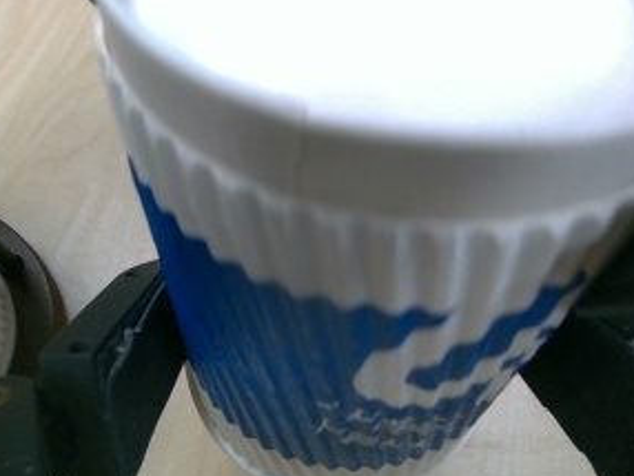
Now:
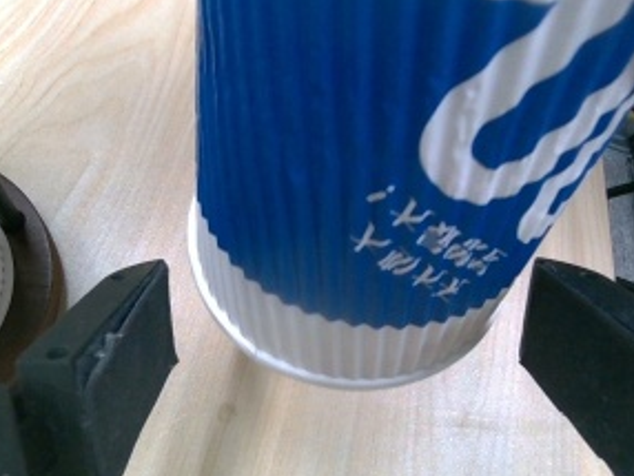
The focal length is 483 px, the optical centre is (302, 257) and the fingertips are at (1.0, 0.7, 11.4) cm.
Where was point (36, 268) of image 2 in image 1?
[38, 313]
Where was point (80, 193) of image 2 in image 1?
[78, 229]
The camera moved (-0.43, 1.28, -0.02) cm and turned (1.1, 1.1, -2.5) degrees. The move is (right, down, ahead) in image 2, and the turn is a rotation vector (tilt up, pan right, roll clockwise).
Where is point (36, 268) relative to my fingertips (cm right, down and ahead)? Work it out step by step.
Match in image 1: (38, 313)
Lens distortion: small
With the camera's turn undone = (38, 313) rotated by (-1.1, -1.1, 2.5) degrees = (23, 311)
Disparity in y = 311 - 268 = 43 px
Pixels from centre = 311 - 257 = 54 px
Depth = (focal length × move down - pixels from centre × move ahead) / disparity = (483 × 1.28 - 54 × (-0.02)) / 43 = (618.24 - (-1.08)) / 43 = 619.32 / 43 = 14.4 cm
Right of the camera = (x - centre x) × depth / focal length = (36 - 302) × 14.4 / 483 = -7.9 cm
Down from the camera = (y - centre y) × depth / focal length = (268 - 257) × 14.4 / 483 = 0.3 cm
From the fingertips = (right, down, depth) - fingertips = (-7.9, 0.3, 14.4) - (1.0, 0.7, 11.4) = (-8.9, -0.4, 3.0) cm
Would closing now pinch that exact spot? no
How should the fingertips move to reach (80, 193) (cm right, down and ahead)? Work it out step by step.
Match in image 1: (78, 229)
Lens distortion: small
With the camera's turn undone = (78, 229) rotated by (-1.1, -1.1, 2.5) degrees = (68, 228)
Disparity in y = 228 - 193 = 35 px
Pixels from centre = 228 - 257 = -29 px
Depth = (focal length × move down - pixels from centre × move ahead) / disparity = (483 × 1.28 - (-29) × (-0.02)) / 35 = (618.24 - 0.58) / 35 = 617.66 / 35 = 17.6 cm
Right of the camera = (x - centre x) × depth / focal length = (80 - 302) × 17.6 / 483 = -8.1 cm
Down from the camera = (y - centre y) × depth / focal length = (193 - 257) × 17.6 / 483 = -2.3 cm
From the fingertips = (right, down, depth) - fingertips = (-8.1, -2.3, 17.6) - (1.0, 0.7, 11.4) = (-9.1, -3.0, 6.2) cm
Would closing now pinch that exact spot? no
